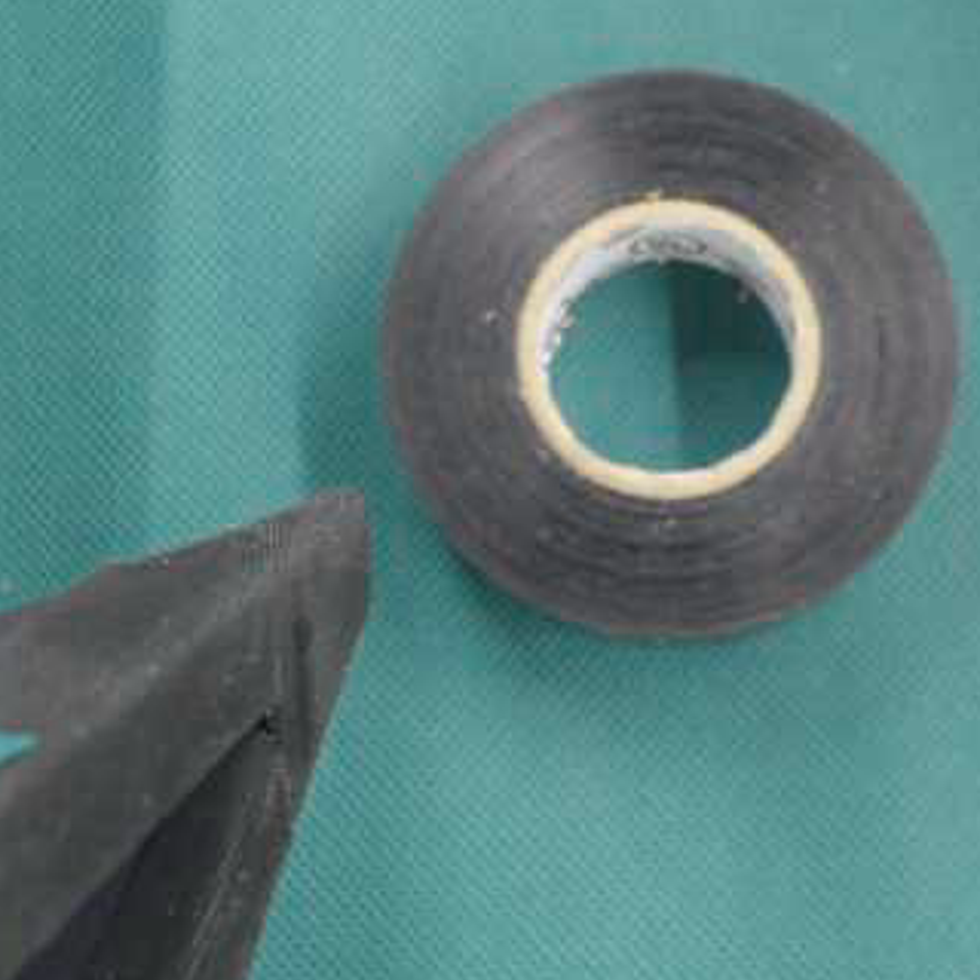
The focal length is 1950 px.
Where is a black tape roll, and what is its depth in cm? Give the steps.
Location: (669, 166)
Edge pixels: (384, 355), (957, 355)
Span in the image = 957 - 384 = 573 px
Physical span ≈ 6.9 cm
Distance = focal length · physical span / span in the image = 1950 · 6.9 / 573 = 23.5 cm
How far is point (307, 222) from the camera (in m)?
0.256
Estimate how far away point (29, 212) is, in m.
0.256
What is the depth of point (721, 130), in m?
0.239
